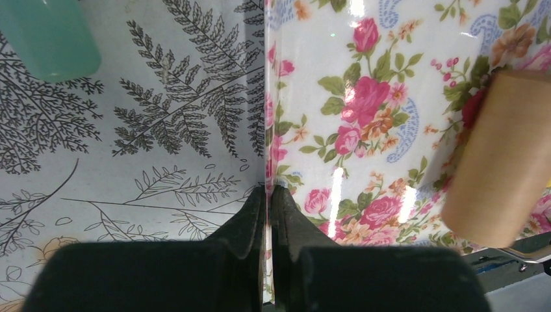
gripper close to the teal tube at [45, 29]: should it move right or left to line up? Format: JSON -> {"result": "left"}
Which horizontal direction does the wooden roller at [499, 180] take toward the teal tube at [45, 29] in this image, right or left? Format: JSON -> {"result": "left"}
If the robot picked up the teal tube at [45, 29] and carried it to the wooden roller at [499, 180], would that object end up farther from the camera or closer to it than where it started? Format: JSON -> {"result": "farther"}
Which direction on screen, down or up, brings the wooden roller at [499, 180] to the teal tube at [45, 29]? Format: JSON -> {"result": "up"}
